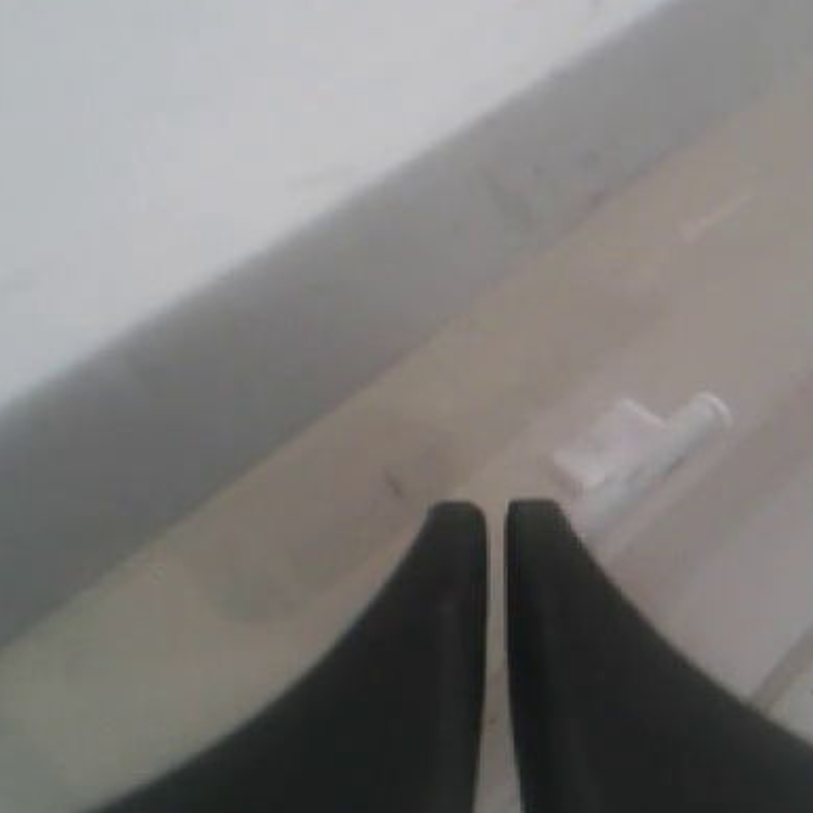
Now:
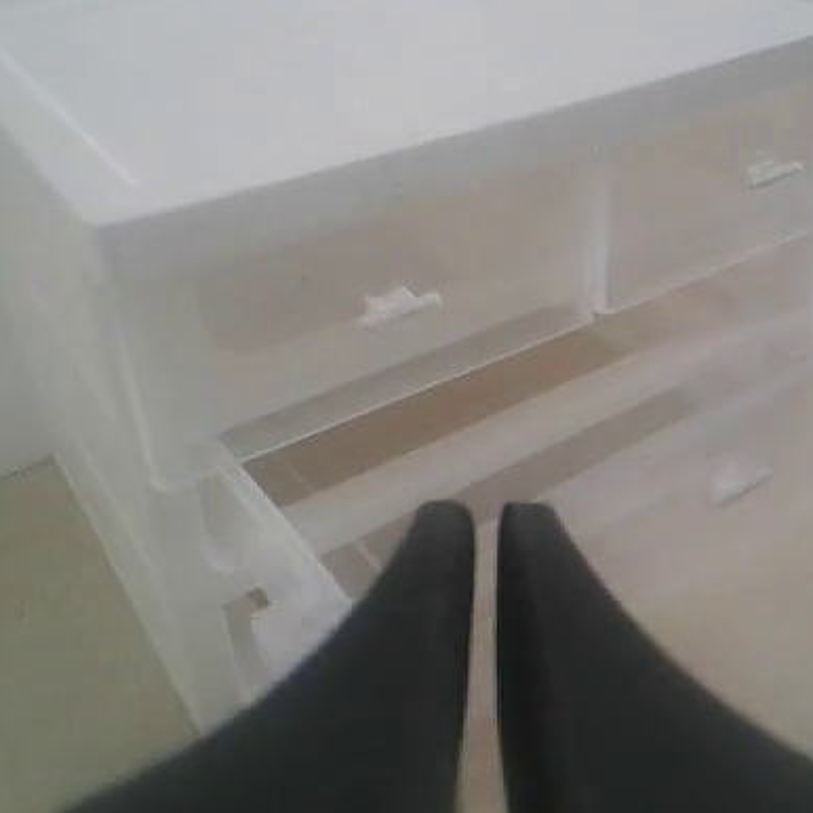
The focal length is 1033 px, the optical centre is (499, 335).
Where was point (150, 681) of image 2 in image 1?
out of view
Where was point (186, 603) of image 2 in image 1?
out of view
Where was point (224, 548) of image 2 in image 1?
out of view
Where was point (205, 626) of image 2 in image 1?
out of view
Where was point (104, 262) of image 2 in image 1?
out of view
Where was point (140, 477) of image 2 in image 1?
out of view
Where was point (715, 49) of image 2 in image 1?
out of view
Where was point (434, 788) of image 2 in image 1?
on the gripper
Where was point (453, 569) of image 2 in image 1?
on the gripper
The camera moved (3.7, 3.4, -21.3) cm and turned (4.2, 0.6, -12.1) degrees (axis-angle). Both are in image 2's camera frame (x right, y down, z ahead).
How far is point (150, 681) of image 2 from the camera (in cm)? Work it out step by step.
In image 1: out of view, so can't triangulate
Estimated depth: about 44.8 cm
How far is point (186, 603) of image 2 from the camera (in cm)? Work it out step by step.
In image 1: out of view, so can't triangulate
Estimated depth: about 36.9 cm
